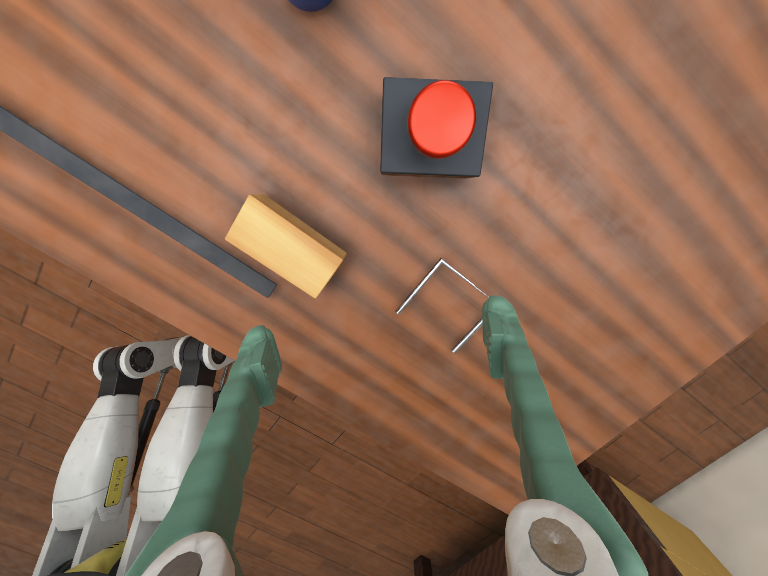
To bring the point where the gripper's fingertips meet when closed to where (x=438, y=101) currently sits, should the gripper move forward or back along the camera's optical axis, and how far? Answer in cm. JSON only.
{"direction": "forward", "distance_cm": 4.9}

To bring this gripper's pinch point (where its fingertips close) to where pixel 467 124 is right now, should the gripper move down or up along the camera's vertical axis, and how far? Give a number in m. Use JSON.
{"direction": "up", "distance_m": 0.161}

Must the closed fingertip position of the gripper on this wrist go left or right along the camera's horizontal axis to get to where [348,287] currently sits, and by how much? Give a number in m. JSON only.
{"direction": "left", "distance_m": 0.044}

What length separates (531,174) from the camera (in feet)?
1.065

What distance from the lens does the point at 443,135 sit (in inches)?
9.11

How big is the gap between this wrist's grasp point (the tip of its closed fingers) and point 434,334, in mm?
234

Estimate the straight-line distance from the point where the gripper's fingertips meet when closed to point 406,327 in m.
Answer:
0.220

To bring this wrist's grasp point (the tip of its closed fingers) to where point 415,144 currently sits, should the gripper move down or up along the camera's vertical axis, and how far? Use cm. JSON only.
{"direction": "up", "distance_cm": 14.9}

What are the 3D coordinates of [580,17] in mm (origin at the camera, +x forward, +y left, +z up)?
(277, -193, 266)

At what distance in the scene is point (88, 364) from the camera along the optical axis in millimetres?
1325

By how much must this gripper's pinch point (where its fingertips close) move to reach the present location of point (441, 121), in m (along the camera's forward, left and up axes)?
(0.054, -0.050, 0.163)

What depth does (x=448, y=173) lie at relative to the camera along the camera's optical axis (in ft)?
0.911

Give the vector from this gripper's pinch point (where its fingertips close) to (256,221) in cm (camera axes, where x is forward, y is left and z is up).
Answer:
(13.0, 13.5, 10.0)

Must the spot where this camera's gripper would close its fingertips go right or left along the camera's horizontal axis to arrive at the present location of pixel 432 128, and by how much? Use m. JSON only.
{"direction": "right", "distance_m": 0.043}

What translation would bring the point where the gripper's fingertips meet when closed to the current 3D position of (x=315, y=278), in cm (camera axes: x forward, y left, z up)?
(15.2, 7.6, 3.9)

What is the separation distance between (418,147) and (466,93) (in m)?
0.053

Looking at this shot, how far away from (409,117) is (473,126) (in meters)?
0.053

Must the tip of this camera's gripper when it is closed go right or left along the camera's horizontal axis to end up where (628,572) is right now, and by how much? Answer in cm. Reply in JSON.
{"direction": "right", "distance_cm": 4.9}

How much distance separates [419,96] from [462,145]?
51 millimetres

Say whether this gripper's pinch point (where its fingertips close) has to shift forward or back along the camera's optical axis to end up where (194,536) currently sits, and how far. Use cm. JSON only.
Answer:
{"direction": "back", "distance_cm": 11.0}
